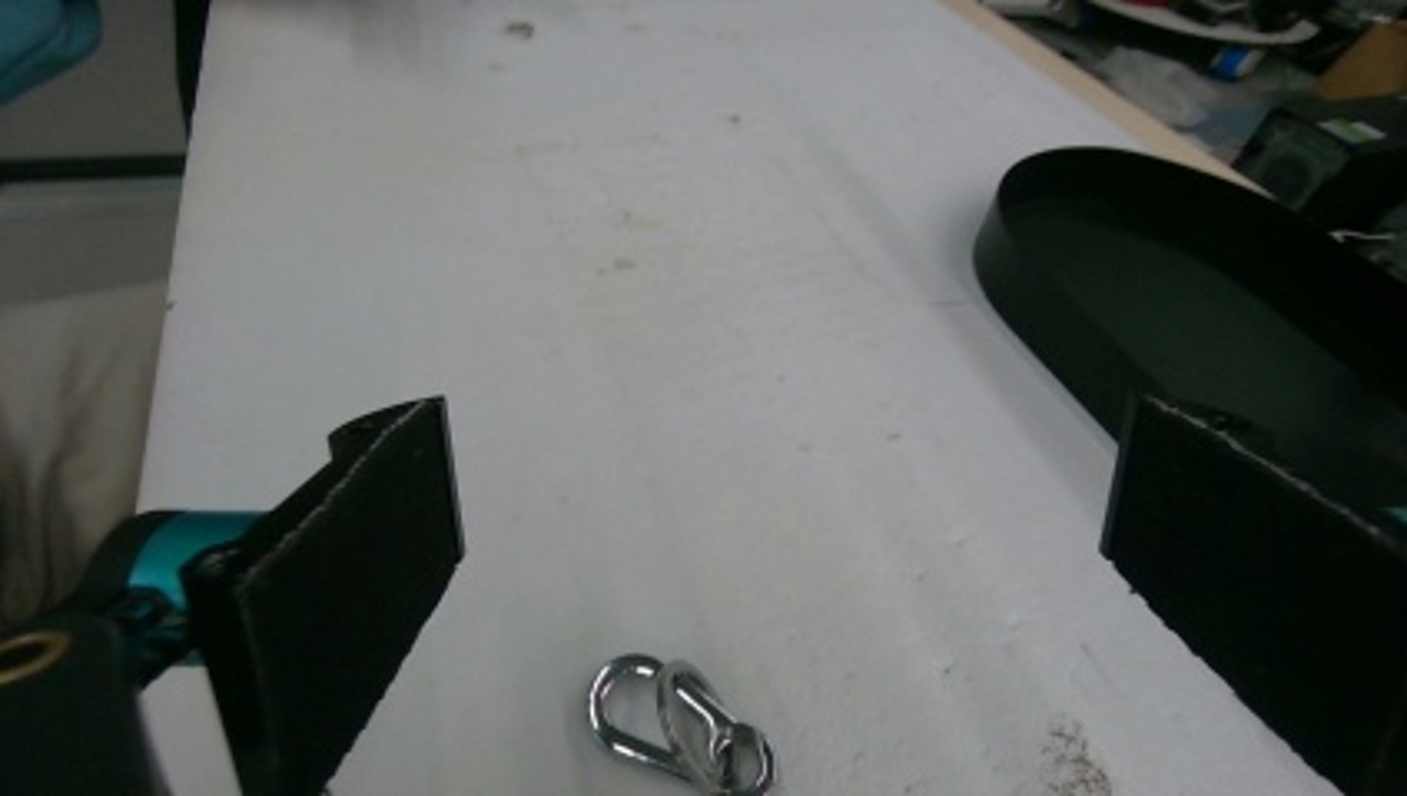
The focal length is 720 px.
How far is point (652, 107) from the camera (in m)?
0.391
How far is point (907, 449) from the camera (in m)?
0.247
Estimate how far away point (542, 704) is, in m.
0.177
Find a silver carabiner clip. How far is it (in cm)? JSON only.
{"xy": [721, 757], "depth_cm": 16.9}
